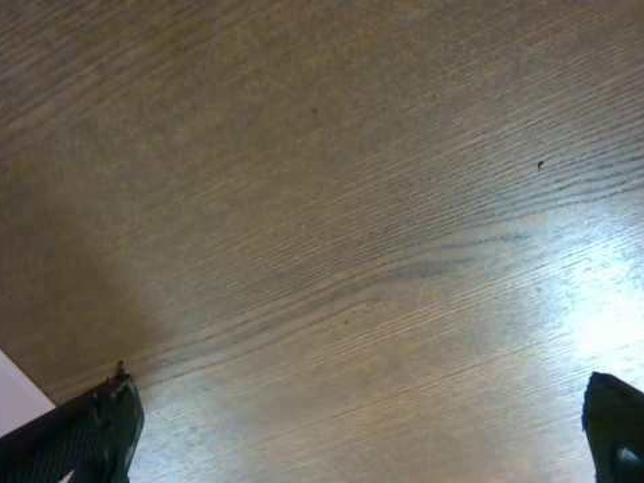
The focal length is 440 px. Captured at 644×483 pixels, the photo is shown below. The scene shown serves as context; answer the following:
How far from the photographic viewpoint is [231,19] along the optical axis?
21.9cm

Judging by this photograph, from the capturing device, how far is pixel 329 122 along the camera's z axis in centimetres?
23.4

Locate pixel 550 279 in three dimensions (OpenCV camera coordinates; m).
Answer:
(0.141, 0.024, 0.257)

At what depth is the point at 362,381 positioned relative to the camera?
11.60 inches

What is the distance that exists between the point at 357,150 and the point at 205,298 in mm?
132

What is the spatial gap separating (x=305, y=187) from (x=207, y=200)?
0.057 meters

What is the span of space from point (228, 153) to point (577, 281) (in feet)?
0.725

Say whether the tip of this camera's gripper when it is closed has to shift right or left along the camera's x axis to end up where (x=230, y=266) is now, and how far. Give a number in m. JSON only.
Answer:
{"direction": "left", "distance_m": 0.062}

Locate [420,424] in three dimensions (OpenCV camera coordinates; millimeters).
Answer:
(71, 130, 305)

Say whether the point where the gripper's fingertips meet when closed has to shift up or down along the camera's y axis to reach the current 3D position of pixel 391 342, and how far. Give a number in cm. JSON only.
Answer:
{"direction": "down", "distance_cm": 3.2}

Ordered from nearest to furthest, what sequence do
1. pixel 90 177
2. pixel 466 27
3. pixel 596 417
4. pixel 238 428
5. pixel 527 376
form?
pixel 596 417 → pixel 466 27 → pixel 90 177 → pixel 527 376 → pixel 238 428

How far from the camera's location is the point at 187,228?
0.860 ft

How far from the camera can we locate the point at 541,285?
259mm

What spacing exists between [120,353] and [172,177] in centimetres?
13.0

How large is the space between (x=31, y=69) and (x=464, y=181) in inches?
9.38

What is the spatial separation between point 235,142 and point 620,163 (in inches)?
8.40

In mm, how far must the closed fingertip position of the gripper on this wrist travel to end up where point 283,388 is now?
219

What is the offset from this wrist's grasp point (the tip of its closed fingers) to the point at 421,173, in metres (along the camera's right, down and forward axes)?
(0.050, -0.072, 0.145)

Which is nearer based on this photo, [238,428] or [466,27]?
[466,27]

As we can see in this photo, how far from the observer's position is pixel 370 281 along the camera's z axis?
0.266 metres

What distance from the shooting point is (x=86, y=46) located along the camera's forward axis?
0.229 meters

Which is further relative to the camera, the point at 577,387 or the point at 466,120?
the point at 577,387

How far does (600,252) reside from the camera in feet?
0.816

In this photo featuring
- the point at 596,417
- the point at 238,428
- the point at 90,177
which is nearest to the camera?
the point at 596,417

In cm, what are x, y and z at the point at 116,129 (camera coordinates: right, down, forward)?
(-11.1, -6.1, 24.4)

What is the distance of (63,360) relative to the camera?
30.4 cm

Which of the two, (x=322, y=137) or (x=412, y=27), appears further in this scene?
(x=322, y=137)
